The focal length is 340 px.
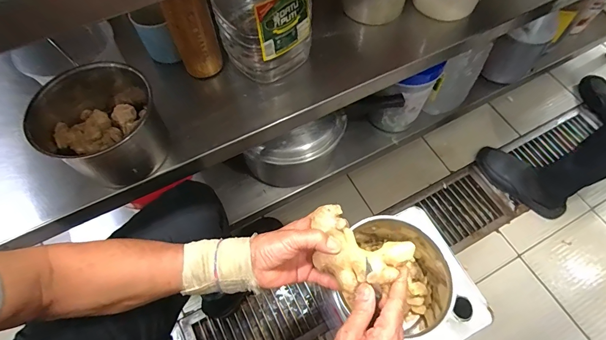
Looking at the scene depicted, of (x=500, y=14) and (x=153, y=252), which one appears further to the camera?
(x=500, y=14)

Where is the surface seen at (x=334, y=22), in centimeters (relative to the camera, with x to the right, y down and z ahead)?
(6.6, -30.7, 69.8)

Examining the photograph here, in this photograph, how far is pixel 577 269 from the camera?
989 mm

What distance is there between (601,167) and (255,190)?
0.902m

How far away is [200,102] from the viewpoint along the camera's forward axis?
603 mm

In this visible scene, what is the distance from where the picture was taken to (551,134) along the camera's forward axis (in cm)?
119.2

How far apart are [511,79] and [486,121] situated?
243 millimetres

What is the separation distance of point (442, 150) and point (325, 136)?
2.021 feet

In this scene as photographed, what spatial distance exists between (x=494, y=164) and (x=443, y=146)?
6.62 inches

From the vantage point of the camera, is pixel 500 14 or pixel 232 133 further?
pixel 500 14

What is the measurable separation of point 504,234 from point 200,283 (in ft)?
3.152

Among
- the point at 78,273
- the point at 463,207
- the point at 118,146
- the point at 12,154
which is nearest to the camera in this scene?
the point at 78,273

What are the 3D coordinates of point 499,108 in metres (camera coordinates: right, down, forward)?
(0.739, -0.233, 1.265)

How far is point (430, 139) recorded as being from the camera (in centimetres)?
117.7

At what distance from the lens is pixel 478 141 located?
119.3 cm

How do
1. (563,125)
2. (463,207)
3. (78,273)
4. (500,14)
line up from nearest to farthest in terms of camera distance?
(78,273) < (500,14) < (463,207) < (563,125)

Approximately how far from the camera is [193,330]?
2.983ft

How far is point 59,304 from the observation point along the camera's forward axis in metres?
0.379

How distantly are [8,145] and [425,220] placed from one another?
2.413 ft

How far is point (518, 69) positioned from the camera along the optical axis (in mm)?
983

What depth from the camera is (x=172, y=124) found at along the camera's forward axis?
0.576m

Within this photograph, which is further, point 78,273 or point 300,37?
point 300,37

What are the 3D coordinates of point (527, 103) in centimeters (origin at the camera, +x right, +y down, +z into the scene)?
(85.3, -25.2, 128.2)
